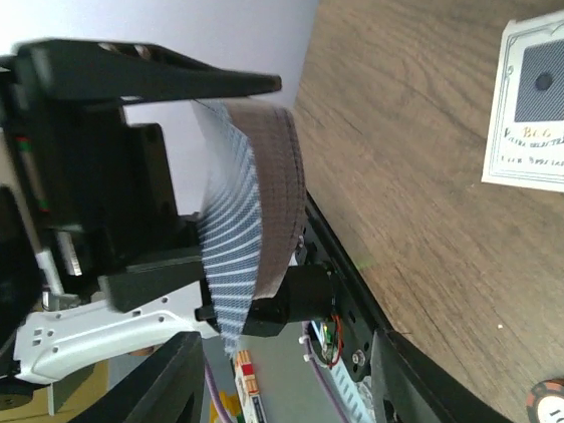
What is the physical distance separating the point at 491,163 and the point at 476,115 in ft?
0.168

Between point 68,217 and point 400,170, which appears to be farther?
point 400,170

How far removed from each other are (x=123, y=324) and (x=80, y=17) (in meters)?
0.378

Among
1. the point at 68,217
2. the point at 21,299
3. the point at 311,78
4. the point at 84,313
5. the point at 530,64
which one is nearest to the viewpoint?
the point at 21,299

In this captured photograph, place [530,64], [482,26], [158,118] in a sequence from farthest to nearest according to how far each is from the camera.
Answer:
[158,118]
[482,26]
[530,64]

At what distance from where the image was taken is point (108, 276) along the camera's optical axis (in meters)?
0.157

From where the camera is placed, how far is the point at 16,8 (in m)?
0.456

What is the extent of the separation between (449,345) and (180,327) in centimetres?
23.7

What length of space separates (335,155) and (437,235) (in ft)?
0.604

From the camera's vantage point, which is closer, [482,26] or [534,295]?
[534,295]

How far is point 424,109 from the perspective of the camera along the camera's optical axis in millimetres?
315

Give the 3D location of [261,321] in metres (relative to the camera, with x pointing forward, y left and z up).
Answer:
(0.378, 0.020, -0.106)

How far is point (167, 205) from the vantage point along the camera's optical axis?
20.4cm

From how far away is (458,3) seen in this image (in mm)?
281

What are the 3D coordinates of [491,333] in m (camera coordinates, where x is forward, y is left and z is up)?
(0.255, -0.137, -0.080)

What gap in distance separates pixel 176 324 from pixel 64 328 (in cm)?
11.7

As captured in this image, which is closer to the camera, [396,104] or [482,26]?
[482,26]

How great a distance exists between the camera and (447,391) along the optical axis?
0.203 ft

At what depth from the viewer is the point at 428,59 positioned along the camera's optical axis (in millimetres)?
310

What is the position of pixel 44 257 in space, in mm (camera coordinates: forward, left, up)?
(163, 100, -19)

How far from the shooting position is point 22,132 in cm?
14.4

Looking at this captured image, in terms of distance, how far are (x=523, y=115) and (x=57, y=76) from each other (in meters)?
0.224

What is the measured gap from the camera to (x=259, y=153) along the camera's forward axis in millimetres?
103
